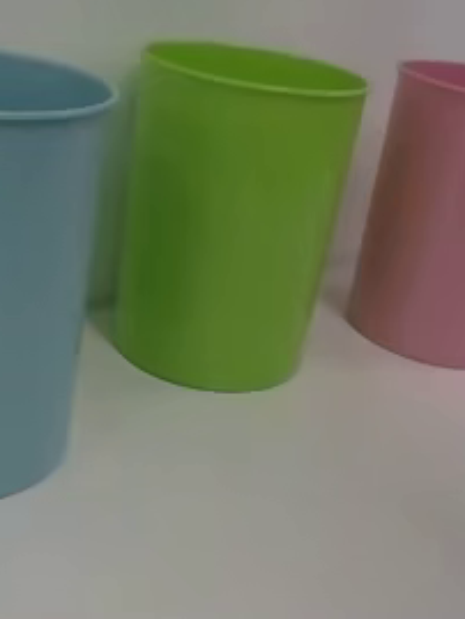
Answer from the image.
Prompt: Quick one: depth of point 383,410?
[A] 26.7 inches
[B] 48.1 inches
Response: [A] 26.7 inches

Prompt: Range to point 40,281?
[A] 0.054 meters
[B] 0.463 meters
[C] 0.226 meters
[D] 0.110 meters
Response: [B] 0.463 meters

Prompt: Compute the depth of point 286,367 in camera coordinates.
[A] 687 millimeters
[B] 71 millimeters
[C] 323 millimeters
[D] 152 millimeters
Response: [A] 687 millimeters

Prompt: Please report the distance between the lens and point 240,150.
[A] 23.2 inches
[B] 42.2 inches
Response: [A] 23.2 inches

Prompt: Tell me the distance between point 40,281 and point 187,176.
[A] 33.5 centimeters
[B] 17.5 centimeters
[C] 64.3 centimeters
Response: [B] 17.5 centimeters

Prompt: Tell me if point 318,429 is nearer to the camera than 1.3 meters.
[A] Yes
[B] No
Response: [A] Yes

